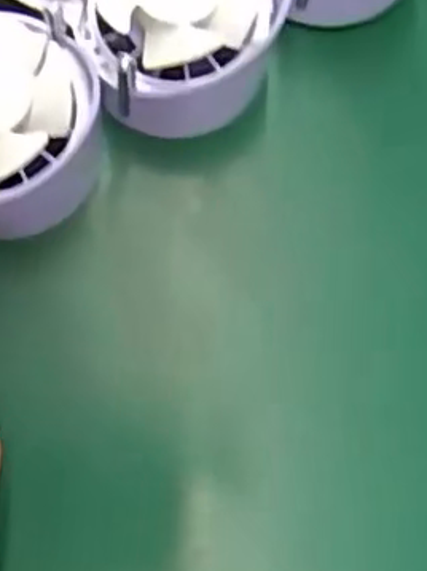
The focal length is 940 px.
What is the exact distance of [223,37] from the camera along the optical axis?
265mm

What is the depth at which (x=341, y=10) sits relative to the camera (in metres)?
0.30

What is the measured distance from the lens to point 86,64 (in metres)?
0.27

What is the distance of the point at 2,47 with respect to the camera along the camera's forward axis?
0.26 meters

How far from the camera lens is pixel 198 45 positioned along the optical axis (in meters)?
0.26

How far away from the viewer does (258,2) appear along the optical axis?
0.27 meters

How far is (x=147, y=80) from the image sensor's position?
0.894 ft

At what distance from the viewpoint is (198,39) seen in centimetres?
26.2
